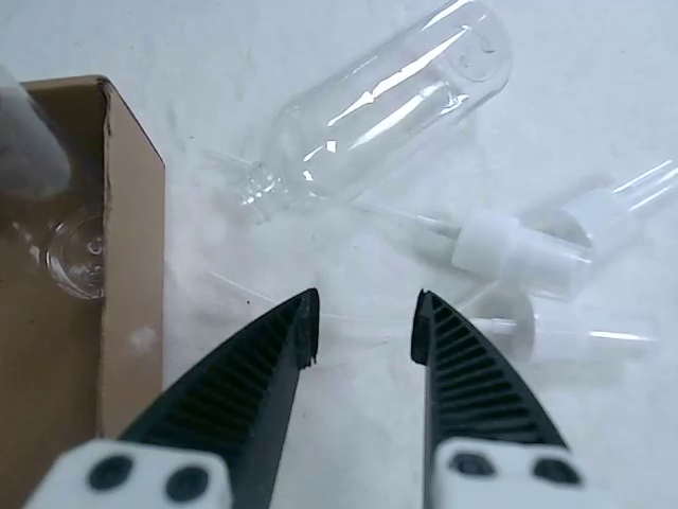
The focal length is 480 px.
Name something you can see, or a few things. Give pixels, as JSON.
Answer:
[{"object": "clear bottle", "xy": [381, 101]}]

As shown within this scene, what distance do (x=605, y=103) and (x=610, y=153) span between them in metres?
0.024

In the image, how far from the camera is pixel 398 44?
8.68 inches

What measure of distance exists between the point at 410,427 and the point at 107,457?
0.379ft

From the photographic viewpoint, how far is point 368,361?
0.176m

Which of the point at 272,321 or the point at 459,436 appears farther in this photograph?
the point at 272,321

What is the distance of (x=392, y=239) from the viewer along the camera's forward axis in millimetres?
191

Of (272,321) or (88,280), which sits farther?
(88,280)

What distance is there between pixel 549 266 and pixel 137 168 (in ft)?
0.474

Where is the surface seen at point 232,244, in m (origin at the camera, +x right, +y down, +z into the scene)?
(-0.040, -0.002, 0.192)

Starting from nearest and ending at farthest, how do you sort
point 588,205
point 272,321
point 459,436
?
1. point 459,436
2. point 272,321
3. point 588,205

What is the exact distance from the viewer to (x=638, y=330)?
0.537ft

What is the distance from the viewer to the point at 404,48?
0.220 metres

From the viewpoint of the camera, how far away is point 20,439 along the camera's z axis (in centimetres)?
16.5

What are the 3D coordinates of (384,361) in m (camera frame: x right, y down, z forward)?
(0.018, 0.041, 0.175)

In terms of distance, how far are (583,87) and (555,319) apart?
0.363 ft

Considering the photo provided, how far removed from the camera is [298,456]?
0.543 ft

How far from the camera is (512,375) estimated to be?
9.8cm
